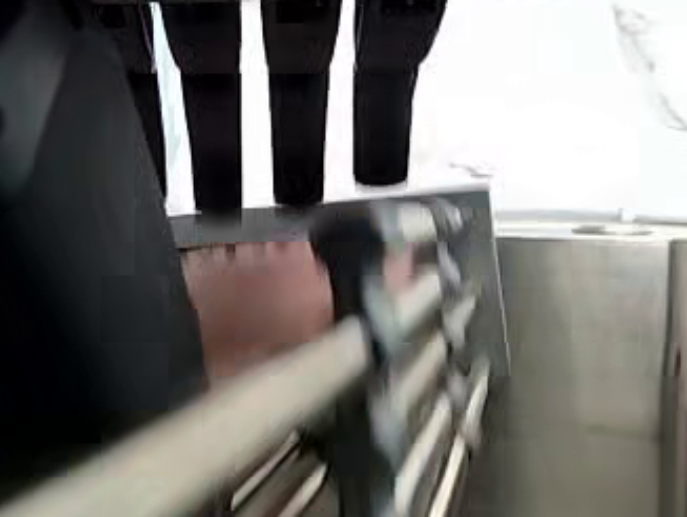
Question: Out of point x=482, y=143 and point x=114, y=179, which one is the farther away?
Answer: point x=482, y=143

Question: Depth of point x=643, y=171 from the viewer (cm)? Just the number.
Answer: 38.8

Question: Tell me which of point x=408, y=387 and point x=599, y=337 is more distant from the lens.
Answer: point x=599, y=337

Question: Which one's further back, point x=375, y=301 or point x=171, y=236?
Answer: point x=375, y=301

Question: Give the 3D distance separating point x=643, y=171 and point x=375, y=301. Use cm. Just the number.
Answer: 33.5

